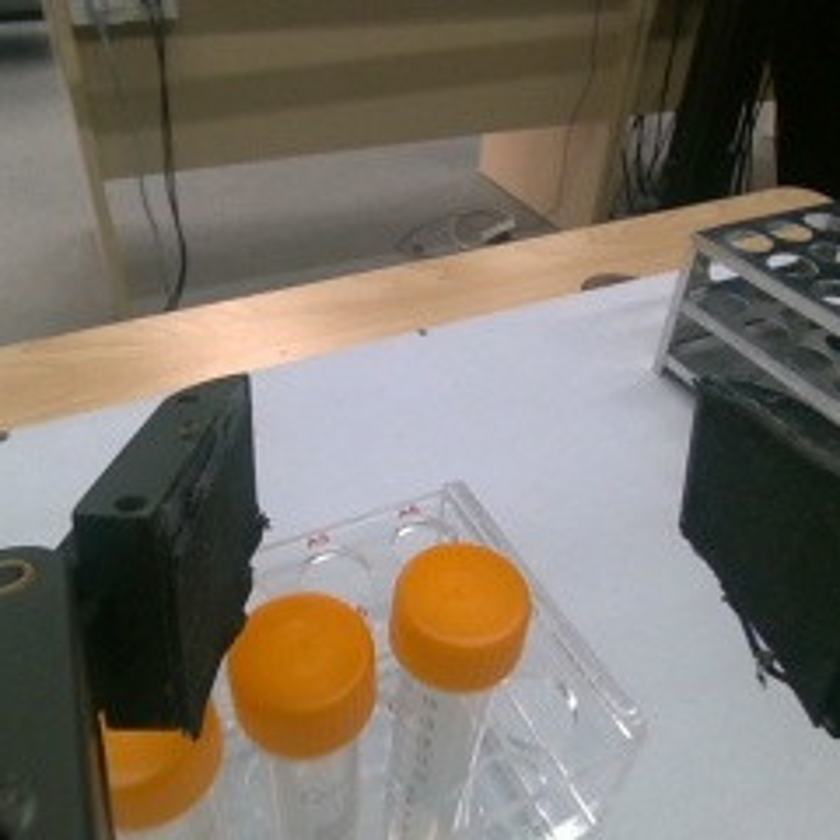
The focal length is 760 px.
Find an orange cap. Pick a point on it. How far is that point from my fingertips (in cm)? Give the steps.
Where the fingertips would meet: pixel (462, 432), depth ≈ 11.2 cm
Orange cap: pixel (299, 659), depth ≈ 10.4 cm
Ahead = object depth - fingertip depth = 10.4 - 11.2 = -0.8 cm
Right of the fingertips ≈ -2.3 cm
Down from the fingertips ≈ 3.1 cm
Distance = √(ahead² + right² + down²) = √((-0.8)² + (-2.3)² + 3.1²) = 3.9 cm
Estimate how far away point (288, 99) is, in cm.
144.0
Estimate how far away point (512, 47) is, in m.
1.540
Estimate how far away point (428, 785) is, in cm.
13.8
